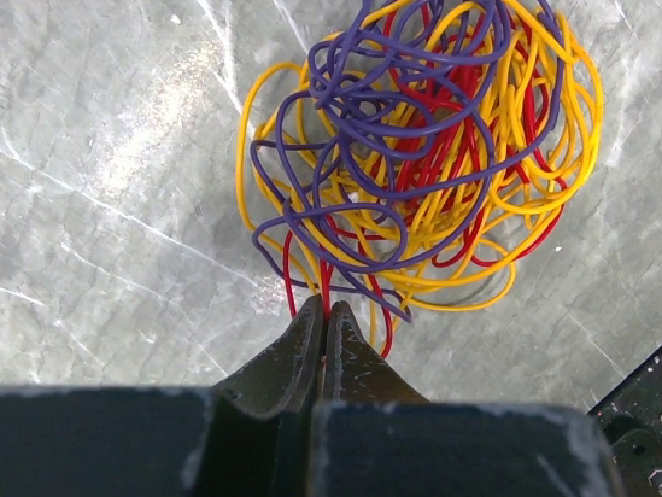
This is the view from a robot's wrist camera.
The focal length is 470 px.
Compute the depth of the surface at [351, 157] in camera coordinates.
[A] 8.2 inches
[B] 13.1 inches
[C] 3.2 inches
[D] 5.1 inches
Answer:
D
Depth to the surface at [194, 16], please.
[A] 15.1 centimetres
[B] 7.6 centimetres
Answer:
A
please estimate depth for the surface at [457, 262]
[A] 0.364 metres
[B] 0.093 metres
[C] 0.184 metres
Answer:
C
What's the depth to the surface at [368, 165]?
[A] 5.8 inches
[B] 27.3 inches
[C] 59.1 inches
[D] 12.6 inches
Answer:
A
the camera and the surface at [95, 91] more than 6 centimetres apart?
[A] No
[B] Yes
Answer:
B
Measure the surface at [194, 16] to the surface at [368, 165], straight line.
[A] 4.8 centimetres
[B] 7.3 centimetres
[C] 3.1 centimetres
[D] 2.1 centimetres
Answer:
B
